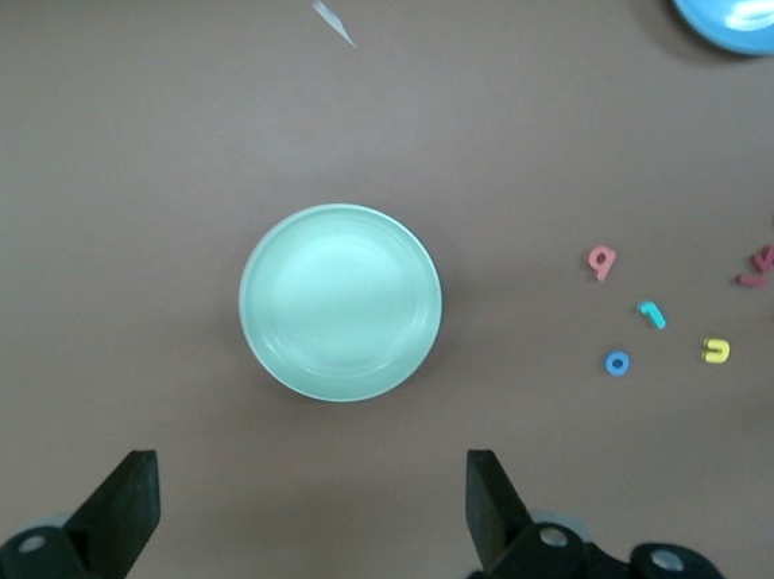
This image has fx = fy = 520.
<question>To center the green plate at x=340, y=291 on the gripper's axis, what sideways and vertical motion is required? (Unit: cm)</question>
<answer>right 0.3 and up 0.2</answer>
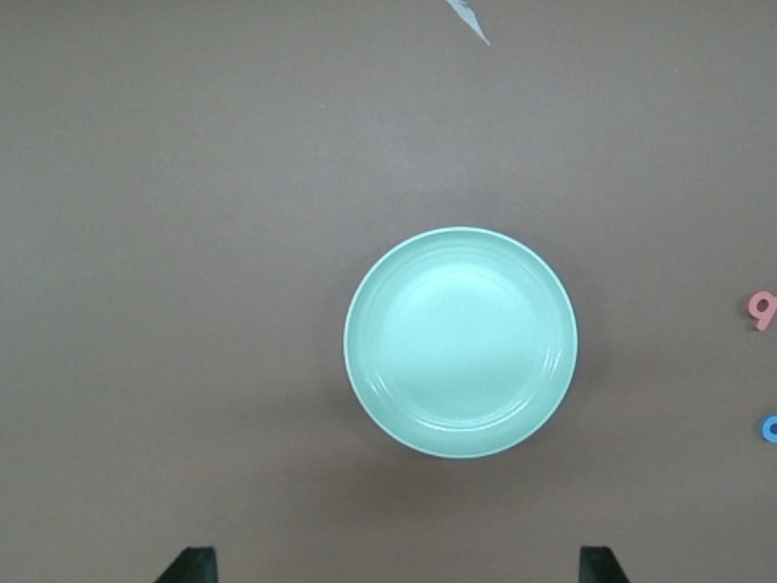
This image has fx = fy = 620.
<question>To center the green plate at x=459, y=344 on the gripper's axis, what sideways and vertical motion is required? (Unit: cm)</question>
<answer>right 2.8 and up 1.5</answer>
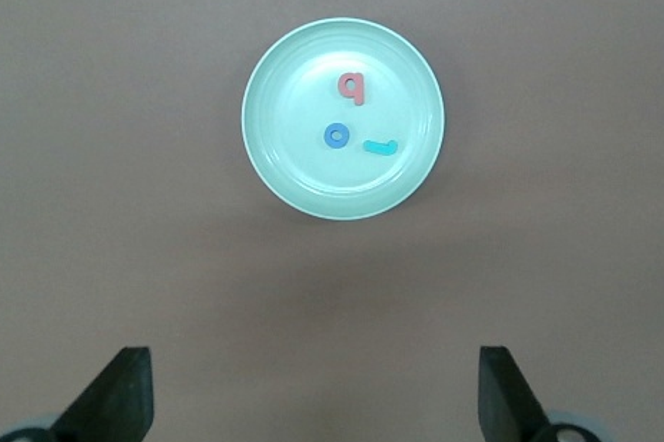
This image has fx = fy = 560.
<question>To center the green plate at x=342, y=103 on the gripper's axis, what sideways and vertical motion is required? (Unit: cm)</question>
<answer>right 0.0 and up 7.3</answer>
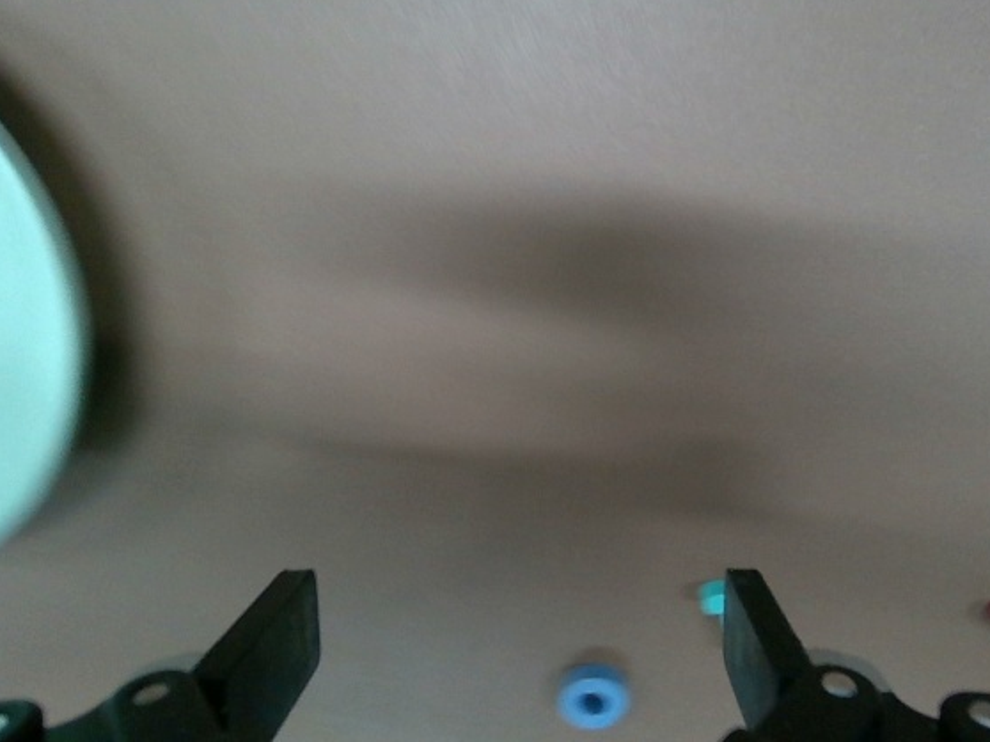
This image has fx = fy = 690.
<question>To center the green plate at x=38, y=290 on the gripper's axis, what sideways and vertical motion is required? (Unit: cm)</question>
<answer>left 15.6 and up 6.8</answer>
